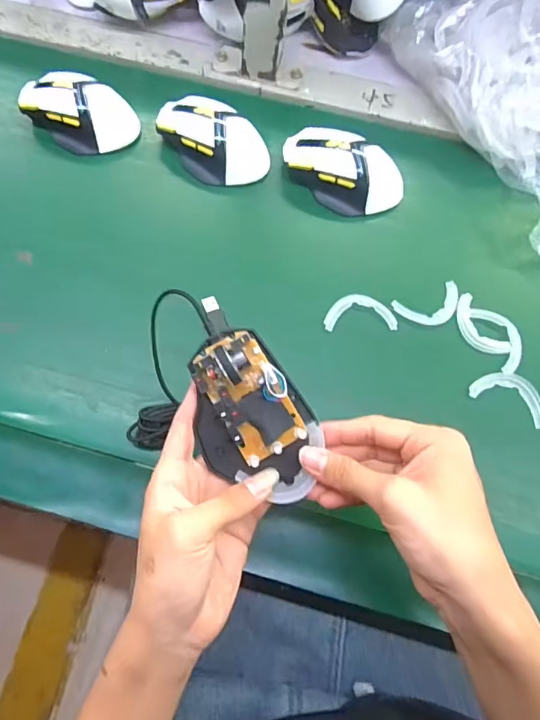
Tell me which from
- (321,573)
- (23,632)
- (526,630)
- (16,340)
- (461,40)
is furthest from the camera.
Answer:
(23,632)

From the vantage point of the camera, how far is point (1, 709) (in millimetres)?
902

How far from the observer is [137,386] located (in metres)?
0.388

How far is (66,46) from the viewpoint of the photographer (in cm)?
48.7

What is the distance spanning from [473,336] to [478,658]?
0.245 metres

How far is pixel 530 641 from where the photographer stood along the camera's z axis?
25.8 centimetres

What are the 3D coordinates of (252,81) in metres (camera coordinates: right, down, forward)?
(-0.020, -0.302, 0.493)

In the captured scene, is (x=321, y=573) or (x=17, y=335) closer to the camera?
(x=321, y=573)

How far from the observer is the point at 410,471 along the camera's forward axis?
0.953ft

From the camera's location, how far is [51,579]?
97.5 centimetres

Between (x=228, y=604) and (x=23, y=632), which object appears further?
(x=23, y=632)

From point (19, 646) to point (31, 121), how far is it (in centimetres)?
97.4

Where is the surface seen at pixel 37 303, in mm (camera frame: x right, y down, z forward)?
(-214, -52, 416)

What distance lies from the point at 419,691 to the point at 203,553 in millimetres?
264

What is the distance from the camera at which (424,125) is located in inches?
19.43

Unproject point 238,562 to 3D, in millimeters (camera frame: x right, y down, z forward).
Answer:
(-22, 130, 316)

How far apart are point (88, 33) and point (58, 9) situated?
0.053m

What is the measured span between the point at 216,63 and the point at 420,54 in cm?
21.2

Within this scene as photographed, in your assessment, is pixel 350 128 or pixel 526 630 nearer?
pixel 526 630

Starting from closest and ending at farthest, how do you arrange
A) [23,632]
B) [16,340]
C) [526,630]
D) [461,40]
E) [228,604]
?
[526,630]
[228,604]
[16,340]
[461,40]
[23,632]

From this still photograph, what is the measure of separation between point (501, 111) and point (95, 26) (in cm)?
44.8

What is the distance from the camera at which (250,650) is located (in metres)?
0.398

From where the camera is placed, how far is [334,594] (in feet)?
1.172
